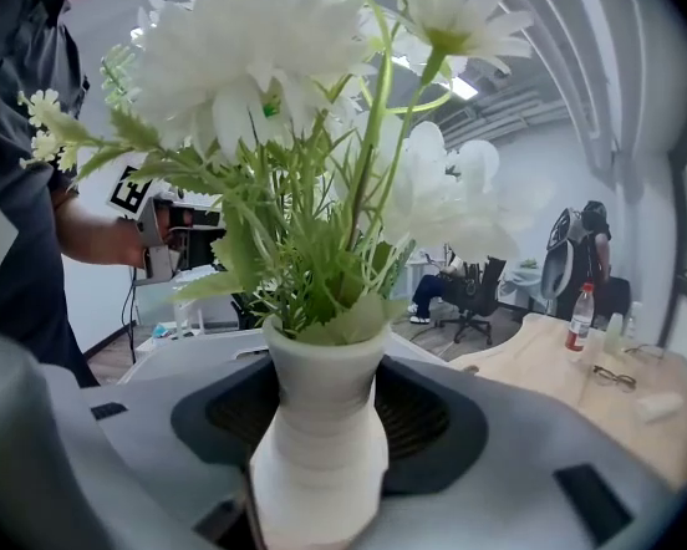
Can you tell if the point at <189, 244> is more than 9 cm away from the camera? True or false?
True.
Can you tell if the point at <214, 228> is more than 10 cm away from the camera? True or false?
True.
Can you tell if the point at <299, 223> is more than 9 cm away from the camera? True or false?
False.
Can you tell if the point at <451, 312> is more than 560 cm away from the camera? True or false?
False.
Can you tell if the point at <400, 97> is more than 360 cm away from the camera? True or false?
False.
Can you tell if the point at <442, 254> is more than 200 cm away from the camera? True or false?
True.
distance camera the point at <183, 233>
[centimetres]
Roughly 20.1 cm.
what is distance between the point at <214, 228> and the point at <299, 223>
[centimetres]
Roughly 22.4 cm.
